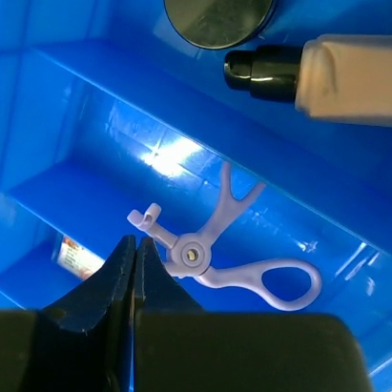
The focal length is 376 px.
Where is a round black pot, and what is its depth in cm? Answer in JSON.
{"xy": [220, 4], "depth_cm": 14.7}
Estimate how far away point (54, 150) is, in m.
0.231
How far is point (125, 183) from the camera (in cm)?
24.1
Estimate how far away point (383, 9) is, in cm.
15.2
